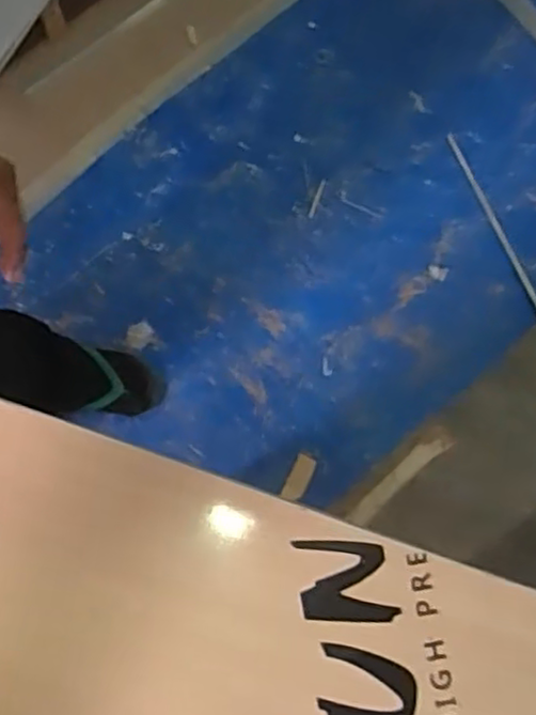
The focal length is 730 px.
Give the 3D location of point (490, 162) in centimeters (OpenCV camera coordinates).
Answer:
(41.8, -36.6, 137.9)

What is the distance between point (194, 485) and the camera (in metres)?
0.45

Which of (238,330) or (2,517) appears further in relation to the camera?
(238,330)

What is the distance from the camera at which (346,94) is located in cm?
139.0

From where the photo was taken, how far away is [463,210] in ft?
4.49

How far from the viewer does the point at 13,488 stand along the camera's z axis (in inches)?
17.49

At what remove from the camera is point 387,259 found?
1.34 meters

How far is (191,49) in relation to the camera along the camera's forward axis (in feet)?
4.59

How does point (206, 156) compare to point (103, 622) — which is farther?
point (206, 156)

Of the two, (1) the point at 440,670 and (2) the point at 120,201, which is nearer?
(1) the point at 440,670

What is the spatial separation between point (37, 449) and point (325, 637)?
20.9cm

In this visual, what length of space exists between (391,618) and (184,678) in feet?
0.42

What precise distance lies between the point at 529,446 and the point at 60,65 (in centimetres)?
110.9

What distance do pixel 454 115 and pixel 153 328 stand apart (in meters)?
0.70

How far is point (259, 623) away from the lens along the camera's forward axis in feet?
1.43

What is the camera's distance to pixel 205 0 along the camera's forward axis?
140.4 centimetres

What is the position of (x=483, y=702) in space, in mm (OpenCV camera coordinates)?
(127, 203, 434)

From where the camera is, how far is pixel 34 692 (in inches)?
16.83

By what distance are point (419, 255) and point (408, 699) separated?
3.297ft

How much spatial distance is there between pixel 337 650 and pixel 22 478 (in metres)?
0.22

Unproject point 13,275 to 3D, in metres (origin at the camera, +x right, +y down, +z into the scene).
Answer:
(-0.161, -0.052, 0.456)
